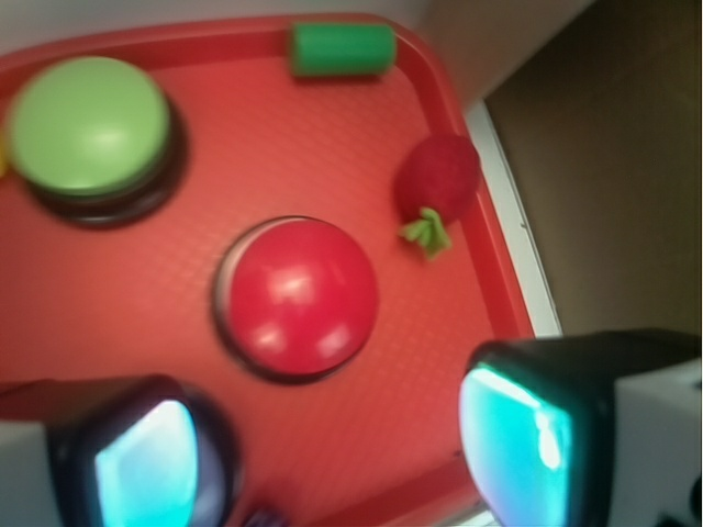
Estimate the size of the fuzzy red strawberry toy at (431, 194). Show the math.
Physical size ≈ 6.5 cm
Edge pixels: (410, 241), (459, 135)
Size in the image = √((459 − 410)² + (241 − 135)²) = 117 px
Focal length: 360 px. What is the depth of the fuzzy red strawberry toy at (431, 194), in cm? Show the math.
Depth = focal length × physical size ÷ size in the image = 360 × 6.5 ÷ 117 = 20.0 cm
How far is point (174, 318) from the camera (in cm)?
18.3
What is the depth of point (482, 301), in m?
0.23
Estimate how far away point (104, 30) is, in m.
0.19
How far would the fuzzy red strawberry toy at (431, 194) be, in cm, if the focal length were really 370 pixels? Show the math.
Depth = focal length × physical size ÷ size in the image = 370 × 6.5 ÷ 117 = 20.6 cm
